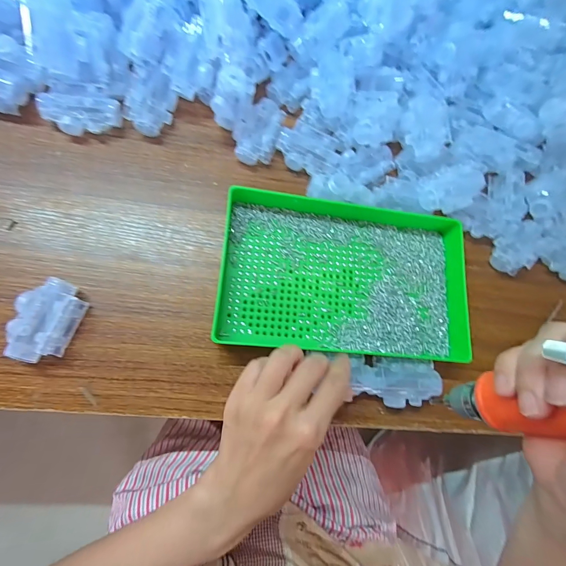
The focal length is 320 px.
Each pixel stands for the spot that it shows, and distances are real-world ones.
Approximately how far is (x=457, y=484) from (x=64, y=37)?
713mm

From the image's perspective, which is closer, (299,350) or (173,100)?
(299,350)

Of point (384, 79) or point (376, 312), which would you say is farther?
point (384, 79)

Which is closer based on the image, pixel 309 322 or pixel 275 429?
pixel 275 429

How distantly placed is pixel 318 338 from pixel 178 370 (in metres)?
0.135

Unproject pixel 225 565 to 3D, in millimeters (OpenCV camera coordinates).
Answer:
(-58, 283, 321)

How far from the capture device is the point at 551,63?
38.3cm

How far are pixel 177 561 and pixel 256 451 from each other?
0.086 metres

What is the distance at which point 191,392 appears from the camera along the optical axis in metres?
0.292

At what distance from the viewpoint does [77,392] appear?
0.276 metres

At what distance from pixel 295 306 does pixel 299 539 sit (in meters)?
0.248

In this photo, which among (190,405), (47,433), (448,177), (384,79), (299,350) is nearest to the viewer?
(299,350)

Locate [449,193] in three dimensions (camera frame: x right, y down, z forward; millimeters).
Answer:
(171, -92, 327)

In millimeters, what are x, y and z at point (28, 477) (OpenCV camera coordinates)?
(-615, 470, 774)

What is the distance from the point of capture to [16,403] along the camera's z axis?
0.265 m

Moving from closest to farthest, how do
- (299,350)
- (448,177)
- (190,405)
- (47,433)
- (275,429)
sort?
1. (275,429)
2. (299,350)
3. (190,405)
4. (448,177)
5. (47,433)

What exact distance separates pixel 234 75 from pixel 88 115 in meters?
0.149

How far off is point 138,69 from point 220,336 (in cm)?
27.8

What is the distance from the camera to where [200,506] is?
21.9cm

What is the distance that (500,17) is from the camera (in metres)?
0.372

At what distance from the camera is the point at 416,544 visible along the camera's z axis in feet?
1.941

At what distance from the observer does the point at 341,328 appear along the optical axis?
0.316 metres

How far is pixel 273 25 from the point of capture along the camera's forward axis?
0.335 m
